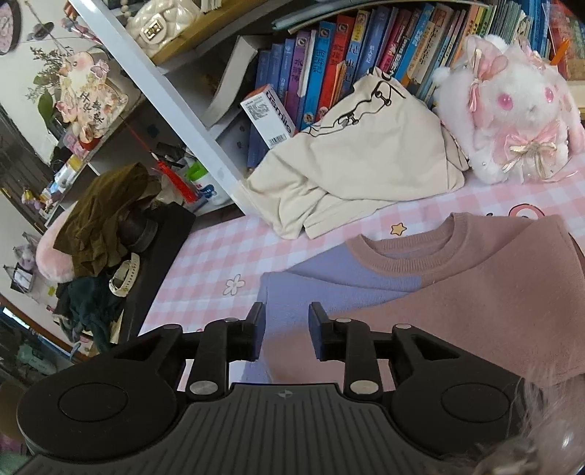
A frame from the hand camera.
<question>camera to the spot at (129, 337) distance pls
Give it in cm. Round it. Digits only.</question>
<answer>44</answer>
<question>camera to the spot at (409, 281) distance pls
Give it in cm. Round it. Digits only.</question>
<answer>25</answer>
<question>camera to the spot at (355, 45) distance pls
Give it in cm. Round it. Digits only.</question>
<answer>31</answer>
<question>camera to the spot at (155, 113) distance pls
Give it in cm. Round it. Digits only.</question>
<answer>70</answer>
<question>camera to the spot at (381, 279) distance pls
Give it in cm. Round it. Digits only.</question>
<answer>27</answer>
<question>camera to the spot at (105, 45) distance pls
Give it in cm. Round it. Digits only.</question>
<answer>27</answer>
